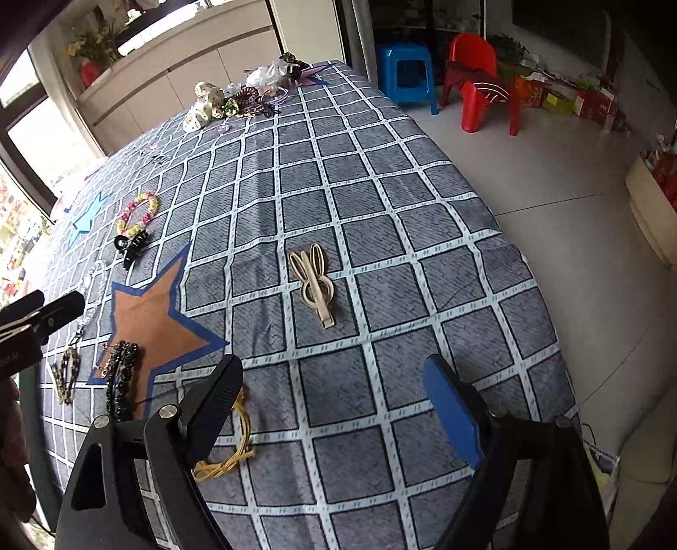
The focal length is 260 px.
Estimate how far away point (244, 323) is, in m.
0.150
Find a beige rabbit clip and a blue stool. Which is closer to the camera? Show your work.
Beige rabbit clip: at (309, 270), depth ≈ 15.7 cm
Blue stool: at (403, 86), depth ≈ 107.0 cm
Depths: 15.7 < 107.0
Answer: beige rabbit clip
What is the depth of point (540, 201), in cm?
82.3
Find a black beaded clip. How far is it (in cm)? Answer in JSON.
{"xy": [127, 245], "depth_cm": 21.0}
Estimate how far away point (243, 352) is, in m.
0.140
